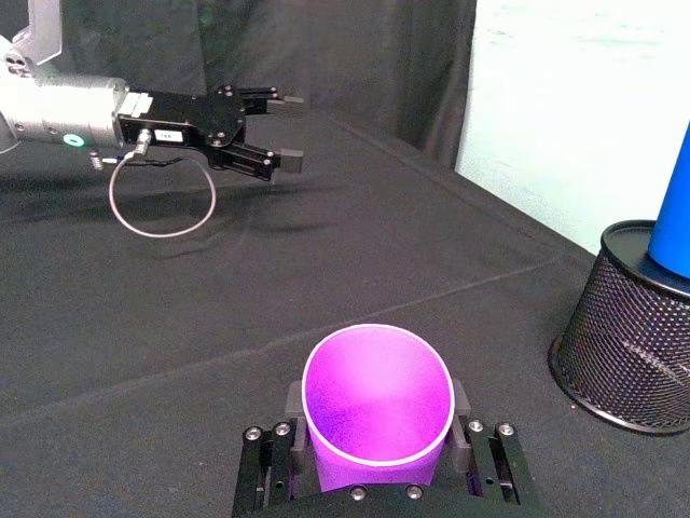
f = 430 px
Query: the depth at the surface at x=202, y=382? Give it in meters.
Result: 0.264
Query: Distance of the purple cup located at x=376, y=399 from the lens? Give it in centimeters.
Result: 17.5
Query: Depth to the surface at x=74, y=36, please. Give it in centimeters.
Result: 62.5
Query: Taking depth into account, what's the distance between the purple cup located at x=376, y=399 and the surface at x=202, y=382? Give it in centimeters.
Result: 13.7
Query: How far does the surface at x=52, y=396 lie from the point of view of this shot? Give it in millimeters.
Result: 251
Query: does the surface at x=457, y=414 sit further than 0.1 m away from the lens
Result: yes
